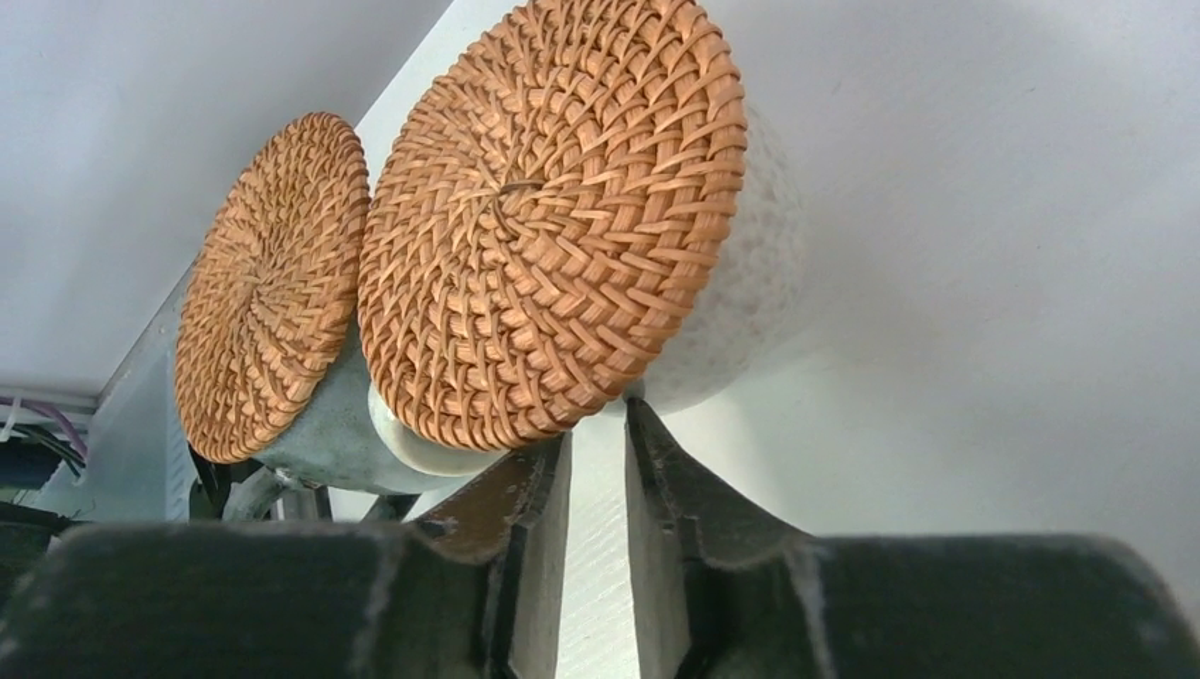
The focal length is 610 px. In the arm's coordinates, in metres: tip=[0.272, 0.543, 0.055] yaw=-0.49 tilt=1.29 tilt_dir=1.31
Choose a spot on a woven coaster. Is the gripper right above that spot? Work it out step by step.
Woven coaster: pixel (268, 303)
Spot straight below the gripper: (598, 408)
Error right in the picture ≈ -0.082 m
Error up in the picture ≈ 0.033 m
Picture right, in the arm's axes = (cos(yaw), sin(yaw)) = (cos(-0.49), sin(-0.49)) = (0.882, -0.471)
Picture up, in the arm's axes = (-sin(yaw), cos(yaw)) = (0.471, 0.882)
Move = error right · picture right + error up · picture up = -0.082 · (0.882, -0.471) + 0.033 · (0.471, 0.882) = (-0.057, 0.068) m
Goal = tip + move = (0.272, 0.543) + (-0.057, 0.068) = (0.215, 0.611) m
Length of the move = √((-0.057)² + 0.068²) = 0.089 m
Lined up (within 0.02 m)? 0.089 ≥ 0.02, so no
